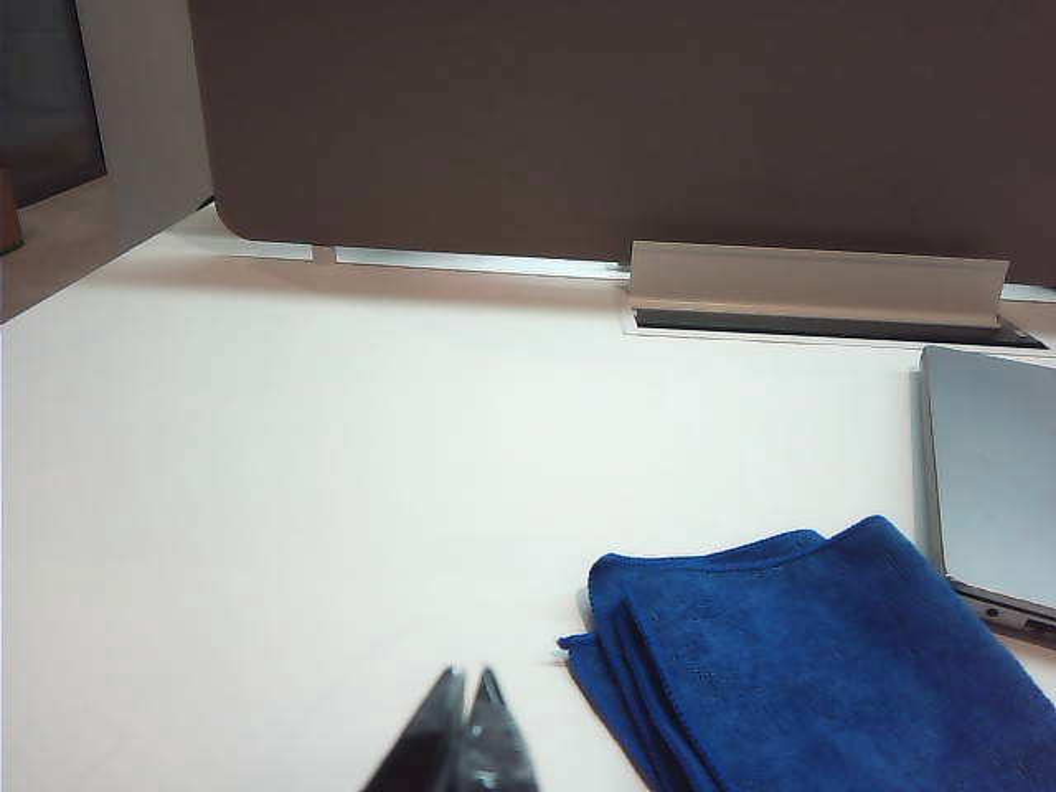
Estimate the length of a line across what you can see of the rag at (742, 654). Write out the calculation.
Actual size ≈ 17.4 cm
Edge pixels: (568, 654), (1012, 654)
Size in pixels = 1012 - 568 = 444 px
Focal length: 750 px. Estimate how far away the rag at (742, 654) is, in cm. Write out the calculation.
Depth = focal length × actual size / size in pixels = 750 × 17.4 / 444 = 29.4 cm
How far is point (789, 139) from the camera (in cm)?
70.6
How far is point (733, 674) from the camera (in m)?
0.295
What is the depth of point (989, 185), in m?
0.723
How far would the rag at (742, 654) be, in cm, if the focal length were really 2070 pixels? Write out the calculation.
Depth = focal length × actual size / size in pixels = 2070 × 17.4 / 444 = 81.1 cm
